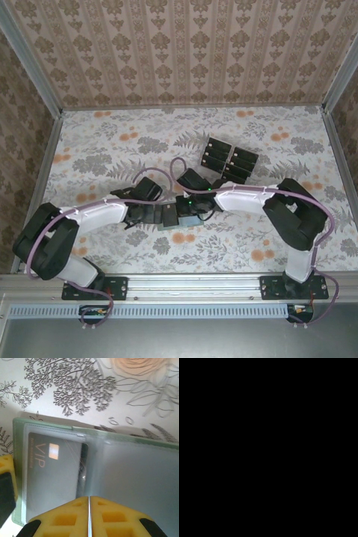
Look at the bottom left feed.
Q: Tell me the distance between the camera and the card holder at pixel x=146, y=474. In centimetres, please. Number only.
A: 9.1
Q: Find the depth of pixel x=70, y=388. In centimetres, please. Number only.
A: 10.6
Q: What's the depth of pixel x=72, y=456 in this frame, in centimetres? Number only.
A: 10.9
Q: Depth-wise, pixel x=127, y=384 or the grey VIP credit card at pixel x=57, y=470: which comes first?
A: pixel x=127, y=384
